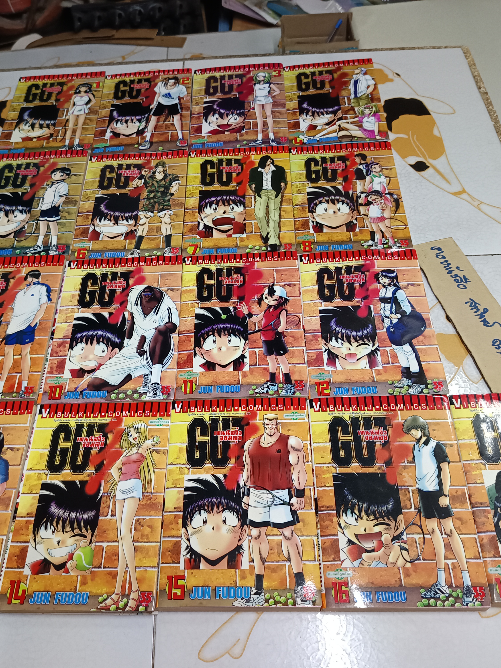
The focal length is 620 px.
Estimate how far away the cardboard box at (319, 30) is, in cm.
136.7
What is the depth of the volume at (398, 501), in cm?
52.2
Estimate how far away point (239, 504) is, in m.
0.521
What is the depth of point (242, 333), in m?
0.623
